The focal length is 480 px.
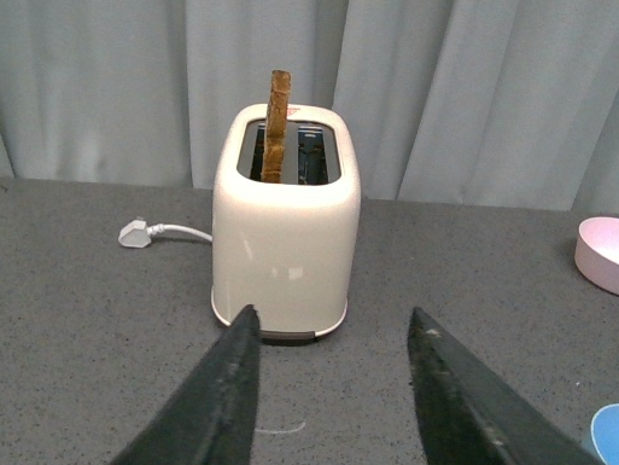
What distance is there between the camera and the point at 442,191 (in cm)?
71.2

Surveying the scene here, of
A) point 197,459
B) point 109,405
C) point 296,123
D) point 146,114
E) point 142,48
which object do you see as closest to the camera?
point 197,459

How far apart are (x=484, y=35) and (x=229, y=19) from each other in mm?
307

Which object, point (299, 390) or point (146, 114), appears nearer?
point (299, 390)

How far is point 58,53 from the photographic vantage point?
60.6 cm

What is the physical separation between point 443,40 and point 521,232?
0.281m

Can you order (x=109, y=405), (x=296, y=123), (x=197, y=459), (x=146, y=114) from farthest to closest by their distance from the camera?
(x=146, y=114)
(x=296, y=123)
(x=109, y=405)
(x=197, y=459)

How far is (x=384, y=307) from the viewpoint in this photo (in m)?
0.520

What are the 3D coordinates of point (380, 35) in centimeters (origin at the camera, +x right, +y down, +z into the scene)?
(8.6, -23.8, 58.7)

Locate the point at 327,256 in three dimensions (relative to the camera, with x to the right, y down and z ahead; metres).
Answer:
(0.015, 0.020, 0.407)

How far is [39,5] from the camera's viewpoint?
0.571m

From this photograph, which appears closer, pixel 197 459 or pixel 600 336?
pixel 197 459

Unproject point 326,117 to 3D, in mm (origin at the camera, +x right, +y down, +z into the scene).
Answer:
(18, -122, 518)

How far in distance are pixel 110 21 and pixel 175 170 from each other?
8.40 inches

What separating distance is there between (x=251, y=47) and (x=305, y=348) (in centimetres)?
37.2

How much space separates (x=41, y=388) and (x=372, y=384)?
0.935ft

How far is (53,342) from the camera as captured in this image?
435 millimetres

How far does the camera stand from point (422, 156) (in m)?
0.677

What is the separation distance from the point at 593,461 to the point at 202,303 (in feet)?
1.513

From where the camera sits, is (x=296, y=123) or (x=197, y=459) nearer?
(x=197, y=459)

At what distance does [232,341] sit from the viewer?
85mm

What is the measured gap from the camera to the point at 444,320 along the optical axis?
51.1 cm

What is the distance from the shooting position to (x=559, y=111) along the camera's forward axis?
645mm
